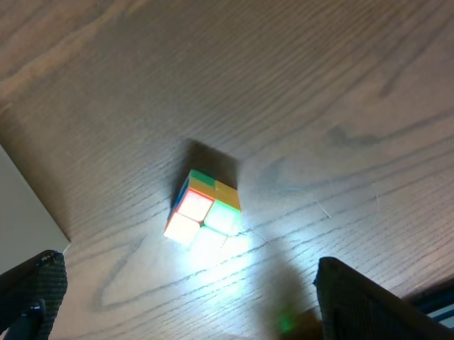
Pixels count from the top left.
Ignore everything else; how wide is the coloured cube at (207, 206) in cm? Tell me briefly. Around 5 centimetres across.
